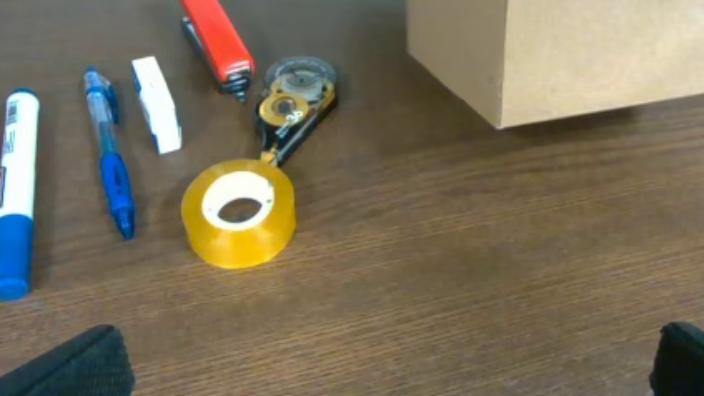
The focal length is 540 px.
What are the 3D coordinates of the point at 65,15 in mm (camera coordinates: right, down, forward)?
(-209, -134, 404)

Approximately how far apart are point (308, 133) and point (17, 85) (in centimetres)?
18.8

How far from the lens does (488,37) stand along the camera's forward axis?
253 mm

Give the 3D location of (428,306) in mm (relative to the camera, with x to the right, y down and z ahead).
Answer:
(37, 51, 257)

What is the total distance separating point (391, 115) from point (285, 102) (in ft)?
0.223

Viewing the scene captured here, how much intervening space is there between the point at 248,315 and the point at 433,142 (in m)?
0.151

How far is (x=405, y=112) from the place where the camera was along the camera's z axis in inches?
13.67

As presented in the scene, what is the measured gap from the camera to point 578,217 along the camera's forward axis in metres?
0.295

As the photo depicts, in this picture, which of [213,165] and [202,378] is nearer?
[202,378]

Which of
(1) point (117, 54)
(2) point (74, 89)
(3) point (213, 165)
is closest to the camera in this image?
(3) point (213, 165)

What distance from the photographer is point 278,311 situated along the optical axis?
0.833 feet

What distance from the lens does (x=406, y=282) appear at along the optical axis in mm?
266

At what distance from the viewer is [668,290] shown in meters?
0.265

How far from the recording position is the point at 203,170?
0.309 m

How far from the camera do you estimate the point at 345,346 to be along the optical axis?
24.4 cm

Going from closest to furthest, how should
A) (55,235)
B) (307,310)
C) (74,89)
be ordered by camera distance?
(307,310), (55,235), (74,89)

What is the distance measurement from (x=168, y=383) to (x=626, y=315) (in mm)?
210

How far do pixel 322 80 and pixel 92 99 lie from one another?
13.6 centimetres

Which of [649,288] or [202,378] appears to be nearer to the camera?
[202,378]

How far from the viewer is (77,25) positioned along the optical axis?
395mm

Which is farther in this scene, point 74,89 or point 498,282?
point 74,89

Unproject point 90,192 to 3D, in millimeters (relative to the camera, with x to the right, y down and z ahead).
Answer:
(-136, -4, 296)

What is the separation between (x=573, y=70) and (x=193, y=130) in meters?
0.216
